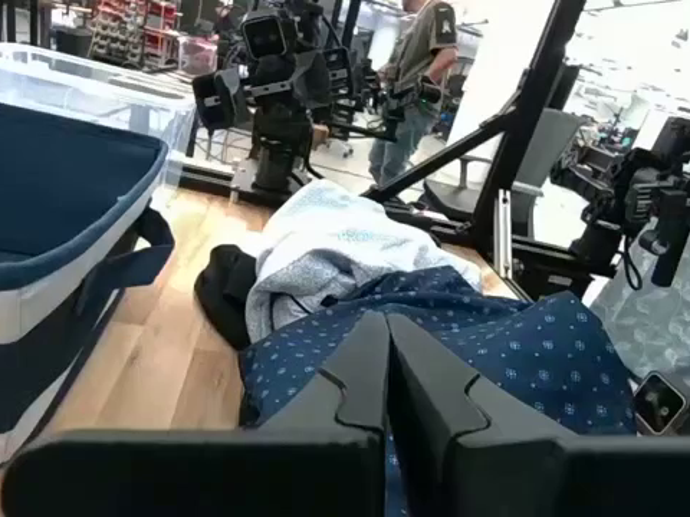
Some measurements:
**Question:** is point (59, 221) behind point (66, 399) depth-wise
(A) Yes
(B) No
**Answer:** A

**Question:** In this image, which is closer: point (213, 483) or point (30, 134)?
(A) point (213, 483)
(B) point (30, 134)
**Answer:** A

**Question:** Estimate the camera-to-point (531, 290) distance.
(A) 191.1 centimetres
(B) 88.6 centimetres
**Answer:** B

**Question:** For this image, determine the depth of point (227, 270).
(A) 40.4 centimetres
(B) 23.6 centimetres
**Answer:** A

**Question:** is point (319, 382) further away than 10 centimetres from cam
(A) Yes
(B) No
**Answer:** B

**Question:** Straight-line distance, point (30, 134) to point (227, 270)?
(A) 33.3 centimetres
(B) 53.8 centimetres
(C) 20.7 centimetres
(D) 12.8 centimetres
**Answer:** C

